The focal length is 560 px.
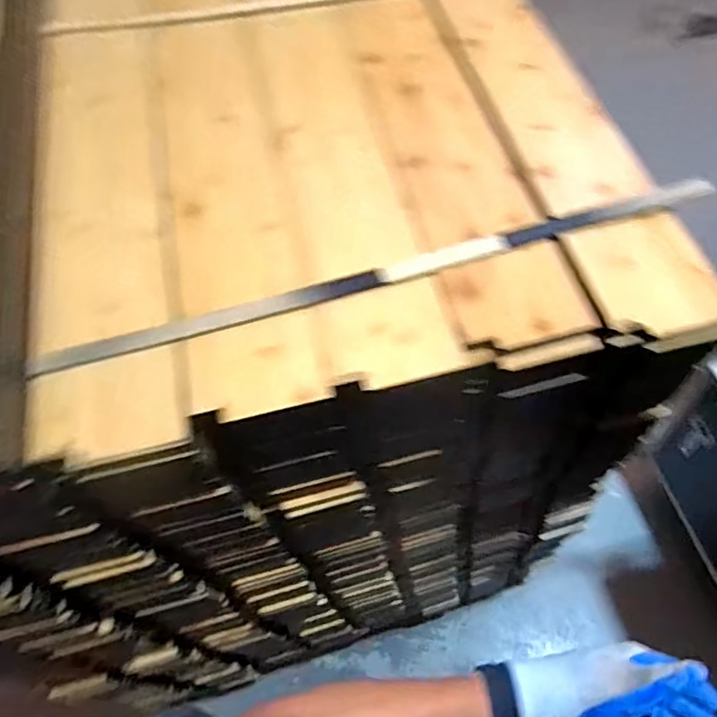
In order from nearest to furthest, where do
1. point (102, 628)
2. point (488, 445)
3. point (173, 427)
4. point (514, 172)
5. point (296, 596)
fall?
point (173, 427)
point (514, 172)
point (488, 445)
point (102, 628)
point (296, 596)

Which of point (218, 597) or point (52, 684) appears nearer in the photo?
point (218, 597)

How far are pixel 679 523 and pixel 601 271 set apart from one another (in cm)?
116.9

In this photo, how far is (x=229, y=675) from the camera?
3.729 feet

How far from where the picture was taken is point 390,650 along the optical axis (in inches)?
52.67

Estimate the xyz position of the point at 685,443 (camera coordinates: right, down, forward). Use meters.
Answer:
(0.795, 0.205, 1.250)

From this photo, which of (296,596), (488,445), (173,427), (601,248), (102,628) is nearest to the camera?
(173,427)

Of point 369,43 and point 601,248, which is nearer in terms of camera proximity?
point 601,248

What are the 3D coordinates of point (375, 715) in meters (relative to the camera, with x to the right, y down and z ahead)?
(0.012, 0.262, 0.379)

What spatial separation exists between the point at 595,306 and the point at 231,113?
46.0 cm

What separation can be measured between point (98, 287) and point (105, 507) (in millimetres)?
200

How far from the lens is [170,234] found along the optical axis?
0.576m

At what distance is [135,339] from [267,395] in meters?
0.128

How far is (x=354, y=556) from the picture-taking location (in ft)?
2.572

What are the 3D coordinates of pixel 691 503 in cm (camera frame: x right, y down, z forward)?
(84.2, 36.3, 127.7)

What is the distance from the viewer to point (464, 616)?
1.329m

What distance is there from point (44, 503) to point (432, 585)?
2.519ft

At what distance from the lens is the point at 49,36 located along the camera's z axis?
758 millimetres

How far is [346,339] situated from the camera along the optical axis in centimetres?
48.6

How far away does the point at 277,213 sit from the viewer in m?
0.587

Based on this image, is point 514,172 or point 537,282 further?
point 514,172

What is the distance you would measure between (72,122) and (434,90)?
0.391 metres

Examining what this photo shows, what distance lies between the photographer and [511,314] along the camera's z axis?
47.0 cm
